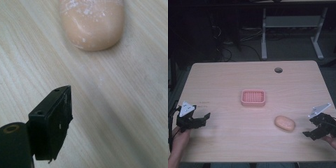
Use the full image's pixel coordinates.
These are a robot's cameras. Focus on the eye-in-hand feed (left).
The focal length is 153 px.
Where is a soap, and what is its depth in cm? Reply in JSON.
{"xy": [92, 22], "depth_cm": 12.3}
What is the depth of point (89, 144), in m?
0.133
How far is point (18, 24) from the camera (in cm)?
15.1
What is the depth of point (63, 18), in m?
0.129
